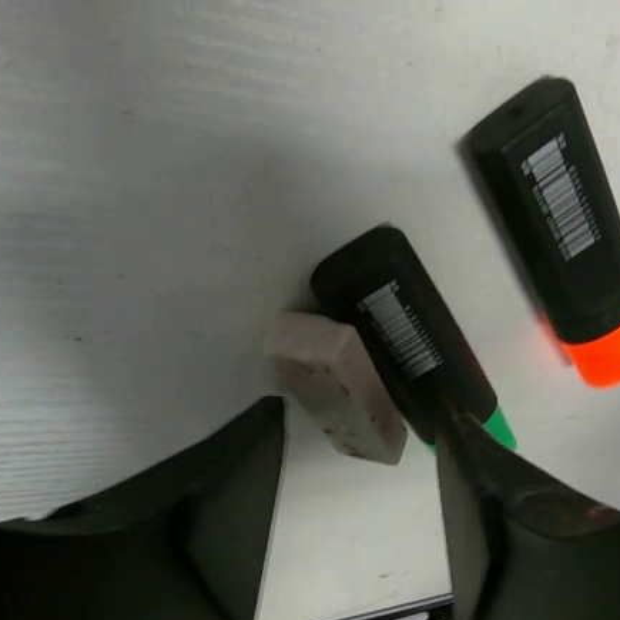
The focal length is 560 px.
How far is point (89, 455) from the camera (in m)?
0.144
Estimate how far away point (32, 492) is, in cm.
14.6
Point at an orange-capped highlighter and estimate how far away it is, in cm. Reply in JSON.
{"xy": [533, 150], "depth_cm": 11.2}
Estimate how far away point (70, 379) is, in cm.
12.5
